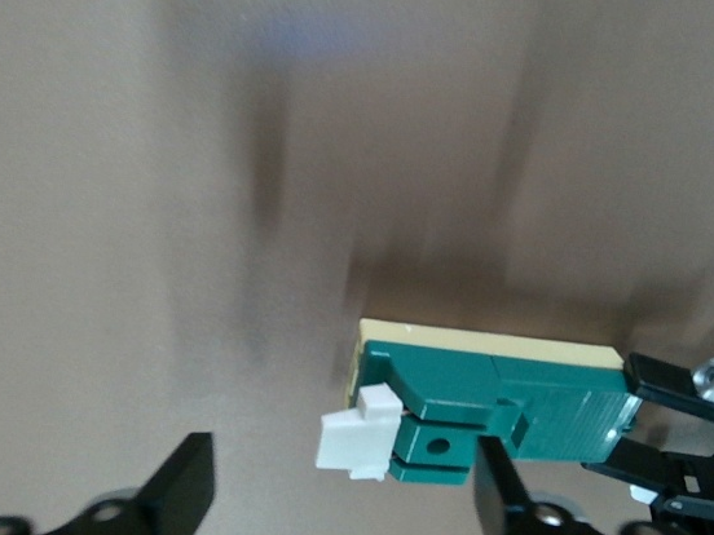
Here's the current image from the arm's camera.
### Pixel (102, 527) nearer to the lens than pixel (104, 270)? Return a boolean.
true

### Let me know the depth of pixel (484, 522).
approx. 13.4 cm

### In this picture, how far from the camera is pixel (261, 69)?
approx. 16.3 cm

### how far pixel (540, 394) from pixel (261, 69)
approx. 15.6 cm

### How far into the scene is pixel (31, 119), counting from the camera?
approx. 16.6 cm

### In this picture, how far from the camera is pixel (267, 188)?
approx. 18.1 cm

